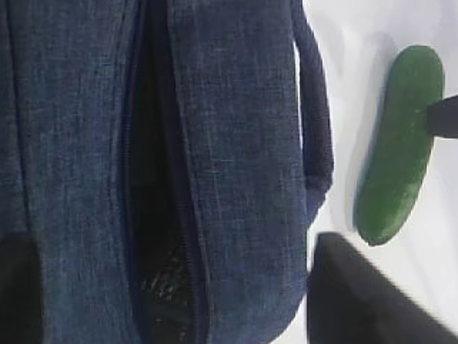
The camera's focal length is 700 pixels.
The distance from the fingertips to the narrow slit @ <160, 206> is 11.0 cm.
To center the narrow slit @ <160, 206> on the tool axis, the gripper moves 0.4 cm left and 4.3 cm down.
